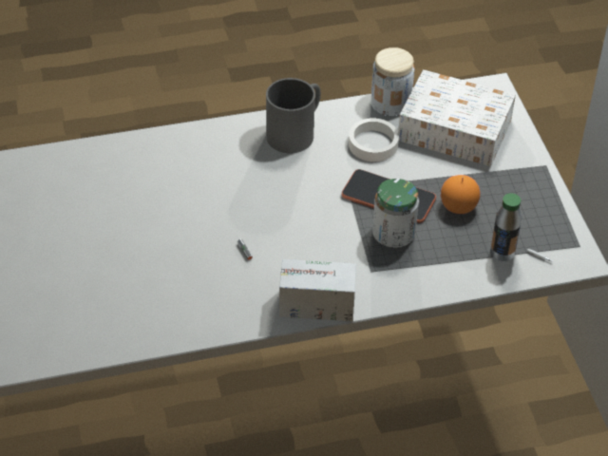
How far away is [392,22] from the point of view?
13.554 ft

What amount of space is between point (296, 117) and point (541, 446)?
1.028 m

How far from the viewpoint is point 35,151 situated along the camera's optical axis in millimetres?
2626

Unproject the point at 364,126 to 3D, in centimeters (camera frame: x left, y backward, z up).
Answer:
(-11.4, -266.8, 19.1)

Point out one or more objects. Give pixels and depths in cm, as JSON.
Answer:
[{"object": "box", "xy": [456, 118], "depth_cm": 260.9}]

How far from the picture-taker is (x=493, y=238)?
2.437m

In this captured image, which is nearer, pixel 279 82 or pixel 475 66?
pixel 279 82

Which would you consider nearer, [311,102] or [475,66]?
[311,102]

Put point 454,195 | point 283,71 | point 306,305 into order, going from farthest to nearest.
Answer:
point 283,71
point 454,195
point 306,305

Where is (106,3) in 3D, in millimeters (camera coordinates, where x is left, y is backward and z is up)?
(582, -4170, 664)

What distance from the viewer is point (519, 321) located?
3.362 m

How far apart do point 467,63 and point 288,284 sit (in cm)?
185.5

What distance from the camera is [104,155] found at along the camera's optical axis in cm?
262.2

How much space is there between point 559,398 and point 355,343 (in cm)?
48.3

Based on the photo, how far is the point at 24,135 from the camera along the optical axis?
3.775m

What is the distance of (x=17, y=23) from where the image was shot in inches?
161.38

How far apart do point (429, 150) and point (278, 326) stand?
20.09 inches

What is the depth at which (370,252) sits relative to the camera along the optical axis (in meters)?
2.465
